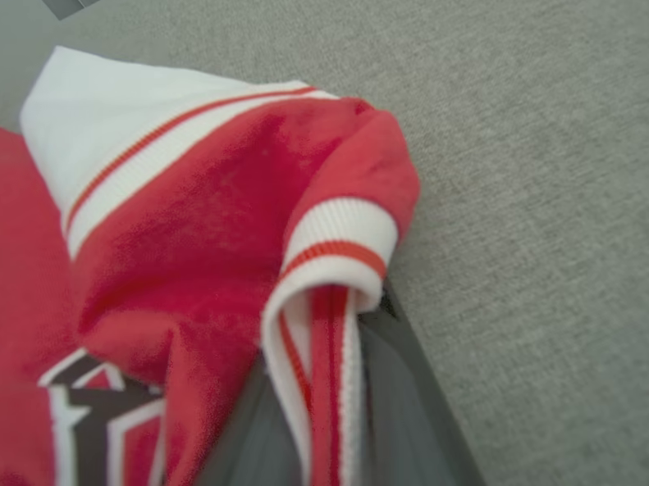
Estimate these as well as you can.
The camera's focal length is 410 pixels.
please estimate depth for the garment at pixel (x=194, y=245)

Roughly 3.6 inches from the viewpoint.

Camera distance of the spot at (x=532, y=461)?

Its depth is about 2.8 inches.

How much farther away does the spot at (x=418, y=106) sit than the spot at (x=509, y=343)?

It's 1.5 inches deeper.

